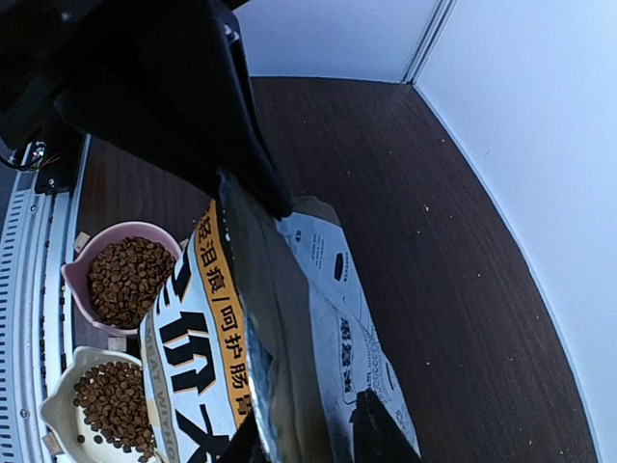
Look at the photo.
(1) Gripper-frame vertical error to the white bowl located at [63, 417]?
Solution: 6.4 inches down.
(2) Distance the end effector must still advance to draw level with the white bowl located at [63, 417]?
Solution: 2.3 inches.
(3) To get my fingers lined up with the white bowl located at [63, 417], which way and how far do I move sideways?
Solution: 9.5 inches to the left.
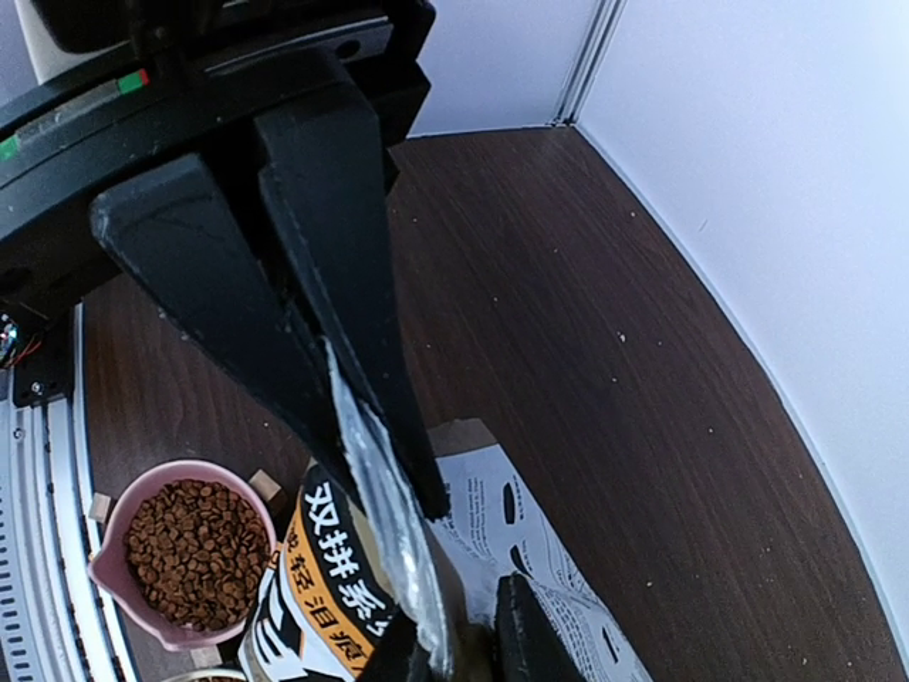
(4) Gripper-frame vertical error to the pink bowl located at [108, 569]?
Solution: 5.6 inches down.
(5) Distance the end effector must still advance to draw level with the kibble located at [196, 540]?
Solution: 5.0 inches.
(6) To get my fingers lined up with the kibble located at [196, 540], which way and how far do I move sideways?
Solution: 7.0 inches to the left.
